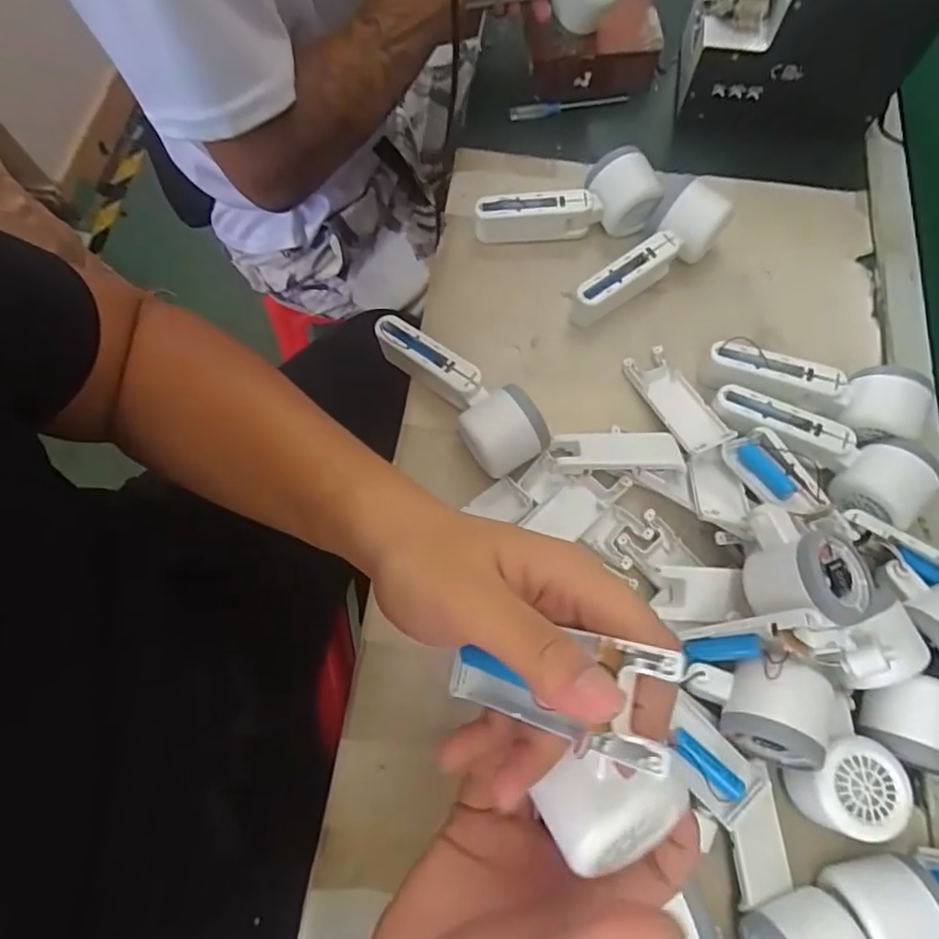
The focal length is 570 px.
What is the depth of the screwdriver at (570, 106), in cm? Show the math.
Edge pixels: (508, 115), (629, 98)
True size across the line of sight ~ 12.7 cm
Size in pixels = sqrt((629 - 508)**2 + (115 - 98)**2) = 122 px
Distance from the camera = focal length * true size / size in pixels = 570 * 12.7 / 122 = 59.3 cm
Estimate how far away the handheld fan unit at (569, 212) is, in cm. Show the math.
Edge pixels: (479, 240), (658, 177)
True size across the line of sight ~ 17.3 cm
Size in pixels = sqrt((658 - 479)**2 + (240 - 177)**2) = 190 px
Distance from the camera = focal length * true size / size in pixels = 570 * 17.3 / 190 = 51.9 cm
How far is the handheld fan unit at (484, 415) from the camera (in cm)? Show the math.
Edge pixels: (385, 315), (518, 470)
True size across the line of sight ~ 16.5 cm
Size in pixels = sqrt((518 - 385)**2 + (470 - 315)**2) = 204 px
Distance from the camera = focal length * true size / size in pixels = 570 * 16.5 / 204 = 46.1 cm
